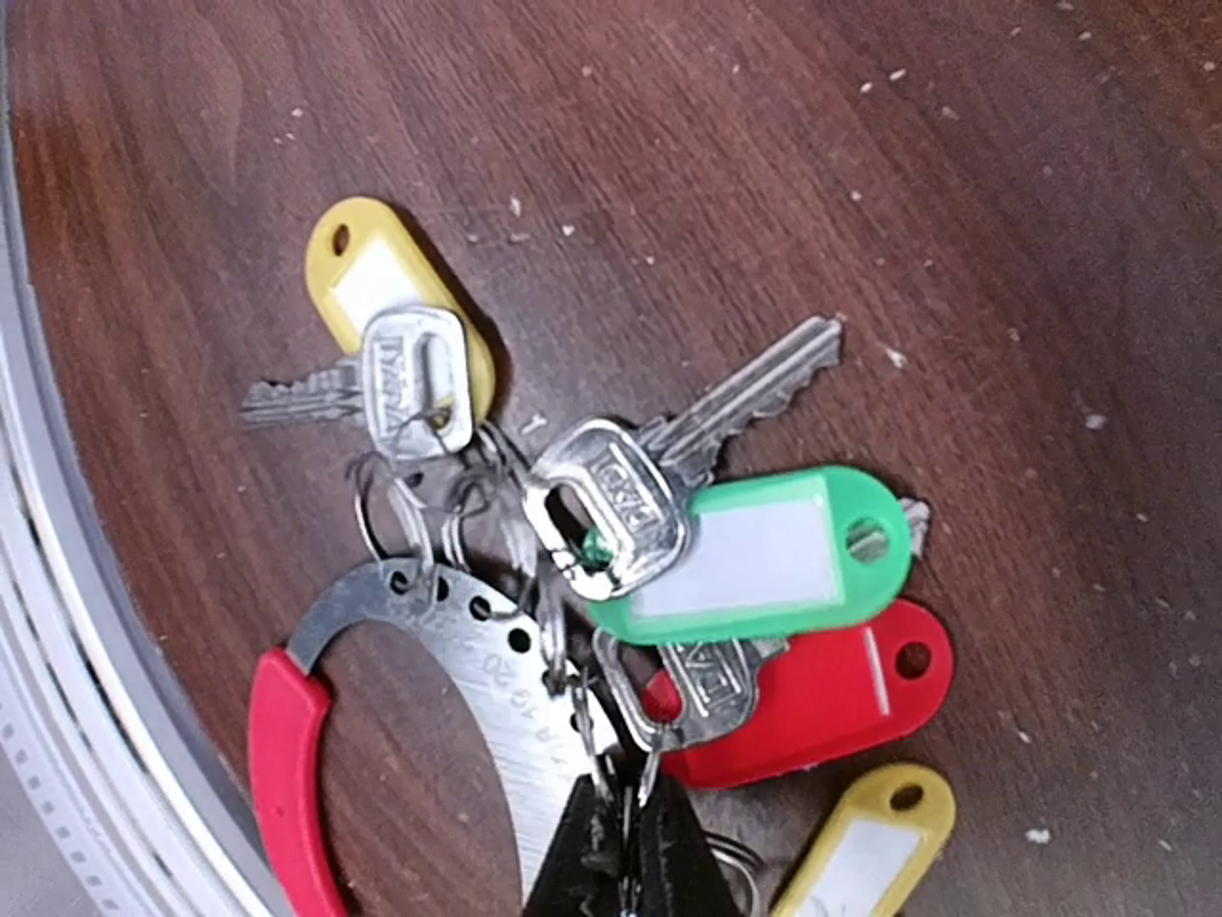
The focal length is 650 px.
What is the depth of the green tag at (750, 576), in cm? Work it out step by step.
Physical span ≈ 2.2 cm
Edge pixels: (737, 482), (760, 637)
Span in the image = √((760 − 737)² + (637 − 482)²) = 157 px
Distance from the camera = focal length × physical span ÷ span in the image = 650 × 2.2 ÷ 157 = 9.1 cm
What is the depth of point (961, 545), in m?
0.086
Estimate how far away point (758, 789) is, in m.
0.096
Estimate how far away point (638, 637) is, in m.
0.091
